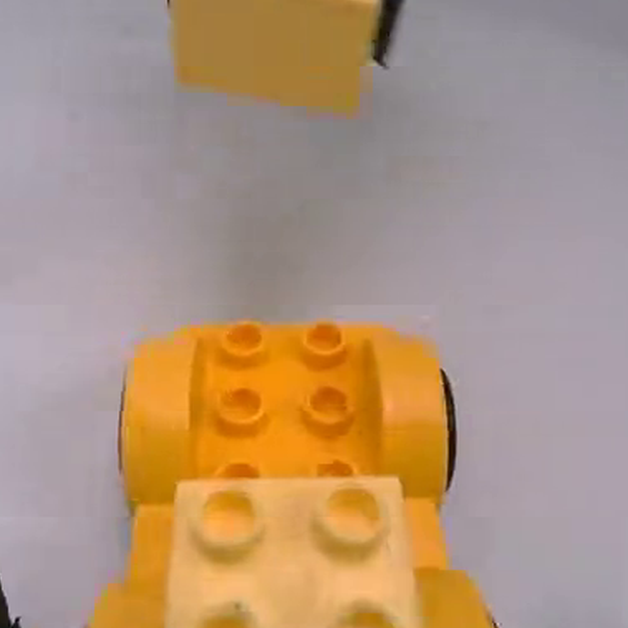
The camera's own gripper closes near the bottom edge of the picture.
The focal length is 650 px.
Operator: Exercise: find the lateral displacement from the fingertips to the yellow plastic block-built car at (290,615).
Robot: left: 0.4 centimeters
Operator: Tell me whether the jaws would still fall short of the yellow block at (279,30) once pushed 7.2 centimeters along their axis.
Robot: no
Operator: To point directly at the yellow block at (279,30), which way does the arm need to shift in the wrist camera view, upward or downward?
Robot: up
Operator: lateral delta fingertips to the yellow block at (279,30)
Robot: left: 0.7 centimeters
